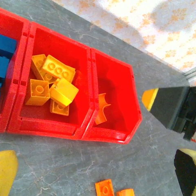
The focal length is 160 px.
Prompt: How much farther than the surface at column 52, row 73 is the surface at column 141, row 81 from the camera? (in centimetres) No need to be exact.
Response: Roughly 25 cm farther from the camera.

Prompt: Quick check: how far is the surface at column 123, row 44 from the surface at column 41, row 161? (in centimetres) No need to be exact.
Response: Roughly 47 cm in a straight line.

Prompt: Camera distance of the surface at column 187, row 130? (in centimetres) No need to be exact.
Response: Approximately 20 cm.

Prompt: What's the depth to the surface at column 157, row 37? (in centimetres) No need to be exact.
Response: Depth: 62 cm.

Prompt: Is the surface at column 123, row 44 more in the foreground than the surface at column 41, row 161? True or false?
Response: False

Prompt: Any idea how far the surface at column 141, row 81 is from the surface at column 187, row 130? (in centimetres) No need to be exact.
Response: Best guess: 36 cm.

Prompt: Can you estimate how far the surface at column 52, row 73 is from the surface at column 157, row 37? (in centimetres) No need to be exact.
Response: Looks like 49 cm.

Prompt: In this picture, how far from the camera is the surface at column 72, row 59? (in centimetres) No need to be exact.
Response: Close to 34 cm.

